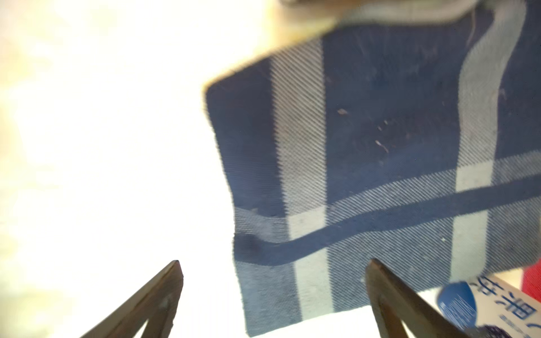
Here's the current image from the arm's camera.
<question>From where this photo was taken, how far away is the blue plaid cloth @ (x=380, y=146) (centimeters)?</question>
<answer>13.4</answer>
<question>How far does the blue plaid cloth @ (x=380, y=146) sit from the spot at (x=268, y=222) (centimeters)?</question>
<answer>9.9</answer>
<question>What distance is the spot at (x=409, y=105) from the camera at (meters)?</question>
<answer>0.126</answer>
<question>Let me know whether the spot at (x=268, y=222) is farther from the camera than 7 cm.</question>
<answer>Yes.</answer>
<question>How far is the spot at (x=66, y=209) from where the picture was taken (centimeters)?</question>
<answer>16.2</answer>
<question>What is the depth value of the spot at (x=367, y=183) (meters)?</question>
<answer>0.142</answer>
